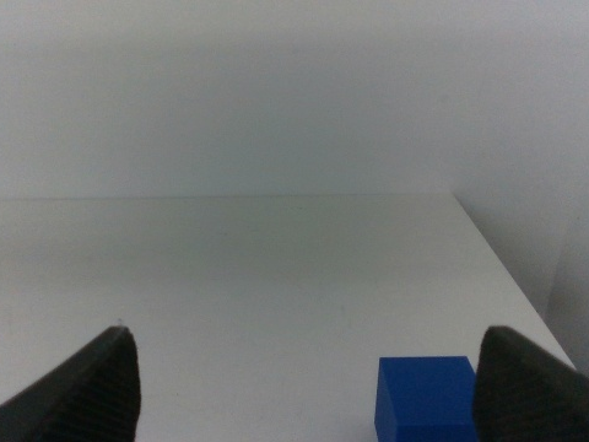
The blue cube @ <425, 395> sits 185 mm from the gripper's fingertips.
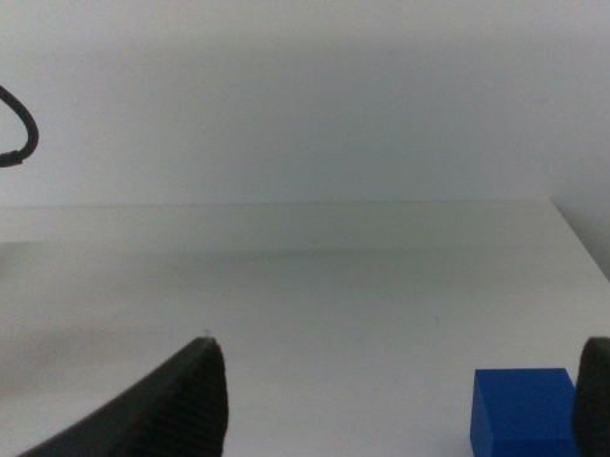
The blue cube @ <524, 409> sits 185 mm from the gripper's fingertips.
